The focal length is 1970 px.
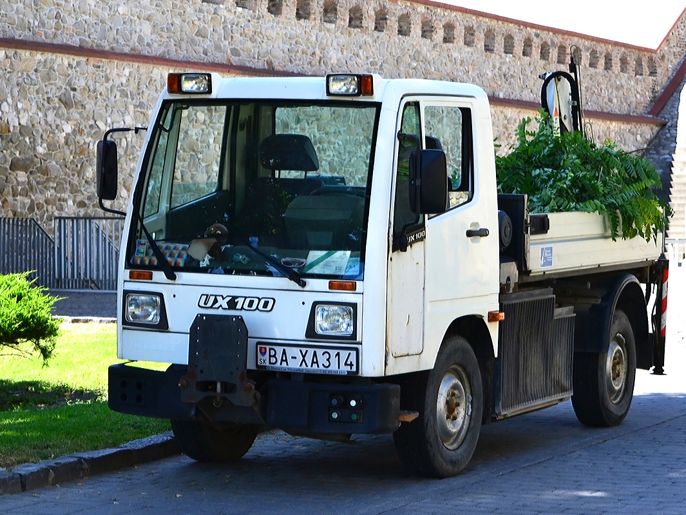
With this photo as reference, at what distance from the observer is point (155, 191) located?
11.6m

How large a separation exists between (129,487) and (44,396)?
5.20m

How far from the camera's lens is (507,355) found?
12692 millimetres

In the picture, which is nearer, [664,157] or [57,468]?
[57,468]

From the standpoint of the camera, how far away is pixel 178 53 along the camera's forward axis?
42.8 metres

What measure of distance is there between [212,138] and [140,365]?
16.6 feet

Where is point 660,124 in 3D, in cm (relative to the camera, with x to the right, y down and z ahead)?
(1146, -481, 7105)

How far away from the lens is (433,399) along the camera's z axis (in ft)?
37.5

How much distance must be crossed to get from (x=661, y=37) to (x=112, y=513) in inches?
2497

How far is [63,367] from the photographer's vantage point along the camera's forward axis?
1893 centimetres

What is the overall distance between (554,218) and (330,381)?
332cm

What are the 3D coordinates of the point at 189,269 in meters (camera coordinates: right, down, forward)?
(-0.87, 0.07, 11.15)

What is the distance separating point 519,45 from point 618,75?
8544 mm

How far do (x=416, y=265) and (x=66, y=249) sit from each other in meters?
25.8

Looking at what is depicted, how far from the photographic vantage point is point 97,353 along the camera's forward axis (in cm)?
2060

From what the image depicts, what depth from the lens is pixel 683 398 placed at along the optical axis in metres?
18.1

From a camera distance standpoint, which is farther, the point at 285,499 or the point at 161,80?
the point at 161,80

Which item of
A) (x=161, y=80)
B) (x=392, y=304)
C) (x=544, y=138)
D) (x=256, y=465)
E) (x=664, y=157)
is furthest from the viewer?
(x=664, y=157)

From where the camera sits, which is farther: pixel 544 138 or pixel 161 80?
pixel 161 80

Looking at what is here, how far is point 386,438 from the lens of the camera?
1452 centimetres

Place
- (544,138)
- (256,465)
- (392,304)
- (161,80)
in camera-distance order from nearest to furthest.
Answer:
1. (392,304)
2. (256,465)
3. (544,138)
4. (161,80)

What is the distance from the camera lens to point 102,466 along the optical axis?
40.3 ft

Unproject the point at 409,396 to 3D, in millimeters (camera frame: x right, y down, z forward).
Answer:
(385, 803, 11426)
